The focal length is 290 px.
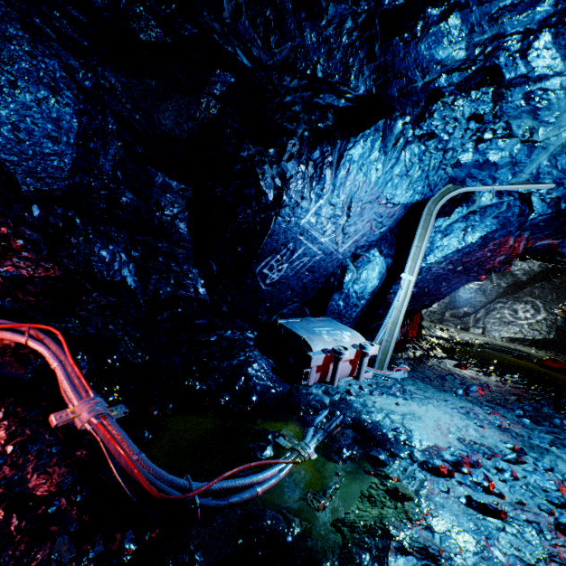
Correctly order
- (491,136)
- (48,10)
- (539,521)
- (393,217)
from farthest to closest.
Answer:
(393,217), (491,136), (48,10), (539,521)

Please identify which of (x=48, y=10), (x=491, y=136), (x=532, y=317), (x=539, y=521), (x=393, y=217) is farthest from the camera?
(x=532, y=317)

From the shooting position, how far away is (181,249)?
491cm

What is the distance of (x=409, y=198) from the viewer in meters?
5.02

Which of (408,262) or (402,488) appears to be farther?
(408,262)

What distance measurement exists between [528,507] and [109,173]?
233 inches

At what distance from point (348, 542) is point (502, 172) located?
5214mm

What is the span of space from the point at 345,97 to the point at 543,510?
4.92 metres

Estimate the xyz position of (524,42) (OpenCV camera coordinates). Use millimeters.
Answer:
(2447, -2439, 2947)

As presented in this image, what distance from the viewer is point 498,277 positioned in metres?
18.0

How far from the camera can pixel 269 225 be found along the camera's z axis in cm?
453

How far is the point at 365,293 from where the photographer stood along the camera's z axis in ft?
19.3

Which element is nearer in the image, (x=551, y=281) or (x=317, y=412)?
(x=317, y=412)

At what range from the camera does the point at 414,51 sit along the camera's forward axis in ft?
10.7

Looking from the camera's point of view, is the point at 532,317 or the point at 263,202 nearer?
the point at 263,202

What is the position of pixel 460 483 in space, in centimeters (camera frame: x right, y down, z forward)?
(170, 192, 280)

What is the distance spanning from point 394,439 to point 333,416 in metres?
0.75

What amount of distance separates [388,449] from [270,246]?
3210mm

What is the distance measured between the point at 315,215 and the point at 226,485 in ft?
12.3

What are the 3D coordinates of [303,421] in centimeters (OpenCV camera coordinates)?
(24, 168, 351)

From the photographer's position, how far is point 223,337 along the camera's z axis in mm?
4724

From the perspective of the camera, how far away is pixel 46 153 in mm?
3534

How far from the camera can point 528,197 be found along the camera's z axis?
4826mm
